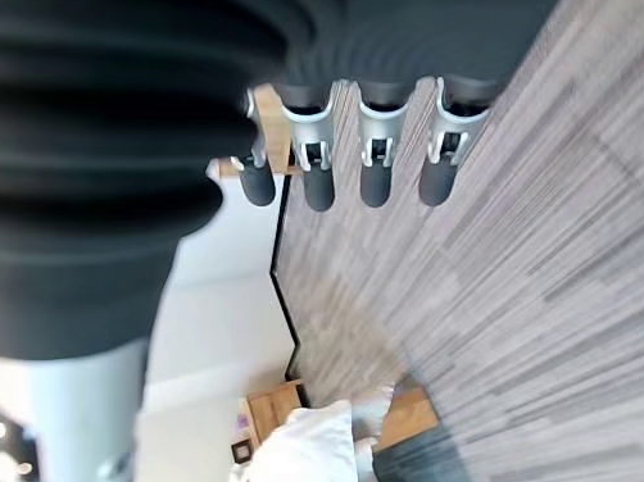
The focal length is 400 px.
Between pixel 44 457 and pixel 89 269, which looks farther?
pixel 44 457

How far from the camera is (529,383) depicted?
0.91m

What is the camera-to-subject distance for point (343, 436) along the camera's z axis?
1.10 meters

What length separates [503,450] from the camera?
1011 millimetres

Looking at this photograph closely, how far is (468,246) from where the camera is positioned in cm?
100.0

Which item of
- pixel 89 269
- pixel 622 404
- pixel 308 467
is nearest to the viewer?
pixel 89 269

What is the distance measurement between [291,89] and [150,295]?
6.5 cm

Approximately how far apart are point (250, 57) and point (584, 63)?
2.692ft

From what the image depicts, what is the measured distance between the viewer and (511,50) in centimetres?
8.8

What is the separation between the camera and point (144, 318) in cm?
10.7

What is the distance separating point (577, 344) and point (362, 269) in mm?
829

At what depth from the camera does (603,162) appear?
690 mm

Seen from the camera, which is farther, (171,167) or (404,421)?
(404,421)

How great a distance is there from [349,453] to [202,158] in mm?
1177

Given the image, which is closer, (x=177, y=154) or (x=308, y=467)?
(x=177, y=154)

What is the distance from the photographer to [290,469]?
3.510ft

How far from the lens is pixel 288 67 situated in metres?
0.08

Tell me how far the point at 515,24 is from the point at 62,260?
100mm

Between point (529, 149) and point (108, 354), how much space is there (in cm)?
87.6

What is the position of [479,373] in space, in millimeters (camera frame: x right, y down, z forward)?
(416, 352, 1044)

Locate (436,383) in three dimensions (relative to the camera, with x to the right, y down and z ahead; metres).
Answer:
(0.356, 0.444, 1.221)

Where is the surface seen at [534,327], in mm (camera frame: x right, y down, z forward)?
(466, 190, 869)

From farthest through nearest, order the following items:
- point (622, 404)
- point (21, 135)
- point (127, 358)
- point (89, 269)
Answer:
point (622, 404), point (127, 358), point (89, 269), point (21, 135)
